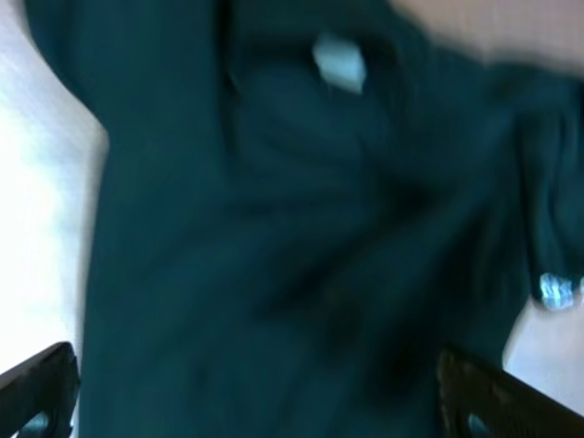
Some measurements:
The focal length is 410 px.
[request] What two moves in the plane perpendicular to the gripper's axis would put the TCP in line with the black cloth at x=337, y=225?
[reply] Move the gripper 5.4 centimetres right and 5.9 centimetres down.
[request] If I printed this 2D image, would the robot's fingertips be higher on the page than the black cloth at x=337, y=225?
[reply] No.
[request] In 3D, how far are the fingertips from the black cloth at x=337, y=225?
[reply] That's about 20.2 centimetres.
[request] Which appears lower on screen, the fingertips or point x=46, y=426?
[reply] In the photo, point x=46, y=426 appears lower than the fingertips.
